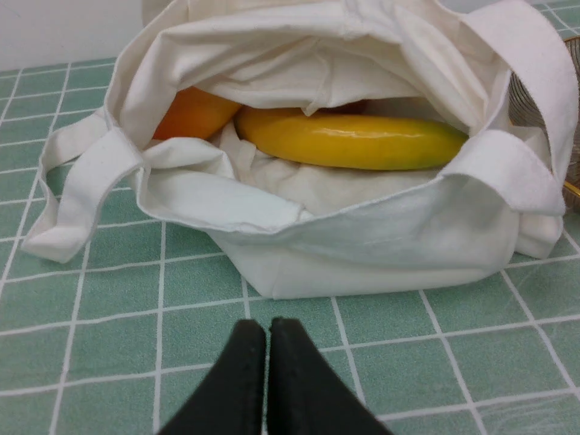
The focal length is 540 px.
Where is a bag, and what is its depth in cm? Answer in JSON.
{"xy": [362, 241], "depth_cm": 24.6}
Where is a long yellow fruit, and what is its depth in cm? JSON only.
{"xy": [350, 141], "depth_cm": 34.5}
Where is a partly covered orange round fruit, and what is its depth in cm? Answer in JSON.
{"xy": [193, 112], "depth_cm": 35.1}
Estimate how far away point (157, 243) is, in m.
0.348
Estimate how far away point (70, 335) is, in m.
0.299
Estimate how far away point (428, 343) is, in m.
0.277
